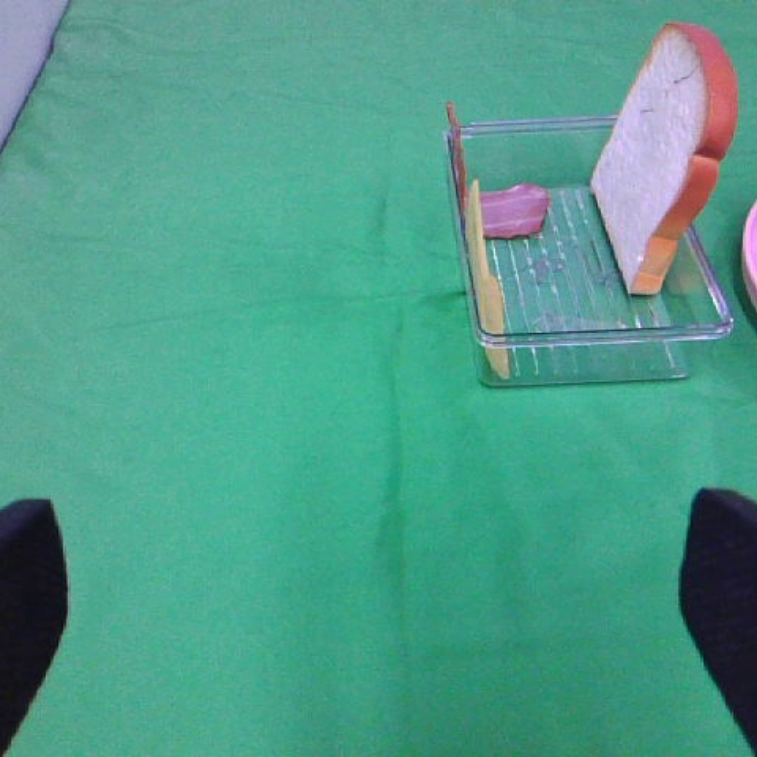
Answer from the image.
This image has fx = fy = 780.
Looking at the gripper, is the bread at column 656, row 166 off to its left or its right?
Right.
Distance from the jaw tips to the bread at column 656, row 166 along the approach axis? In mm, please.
About 349 mm.
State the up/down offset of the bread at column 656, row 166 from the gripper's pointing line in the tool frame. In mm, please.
Up 9 mm.
